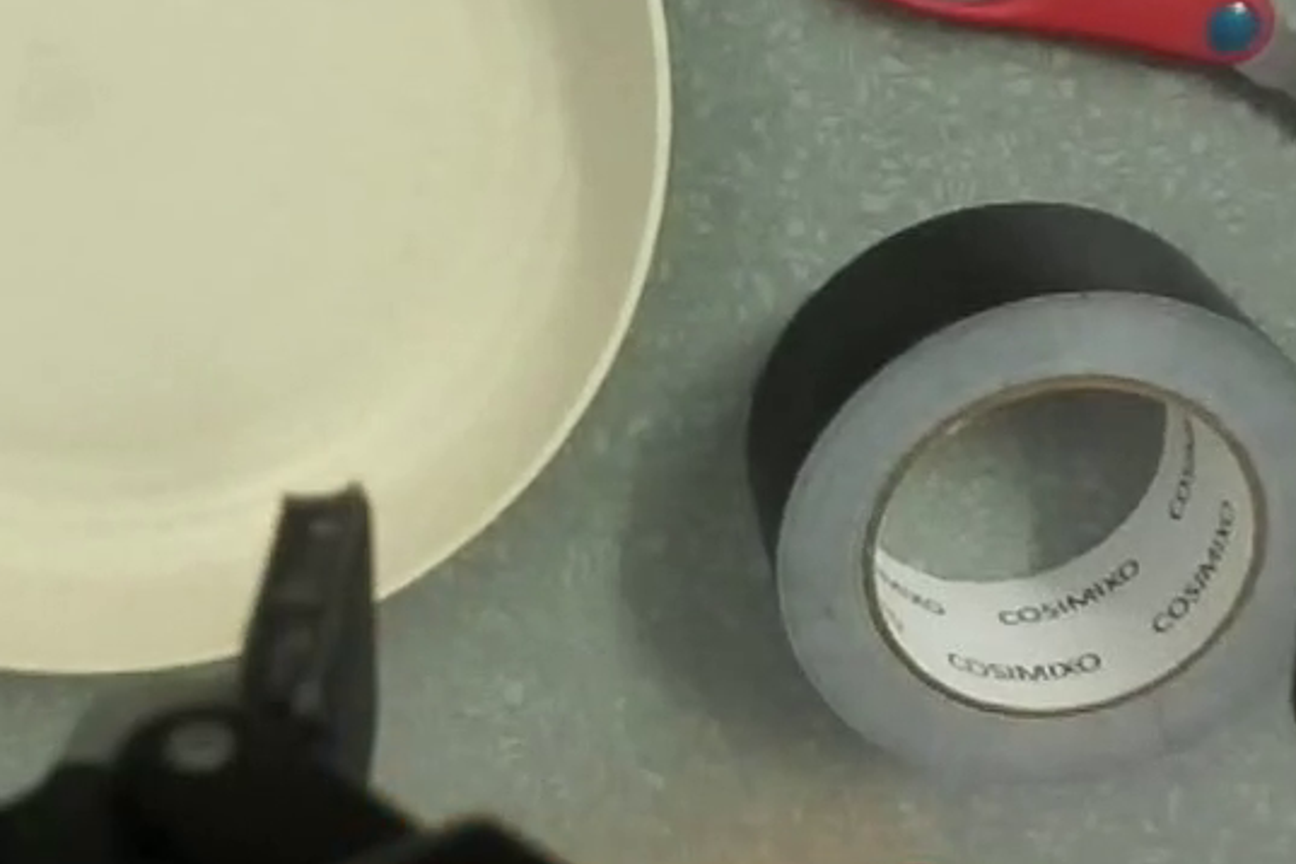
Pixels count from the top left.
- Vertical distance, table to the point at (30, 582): 19 mm
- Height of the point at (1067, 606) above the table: 16 mm
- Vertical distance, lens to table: 364 mm
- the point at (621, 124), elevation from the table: 22 mm
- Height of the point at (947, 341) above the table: 52 mm
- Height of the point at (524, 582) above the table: 0 mm
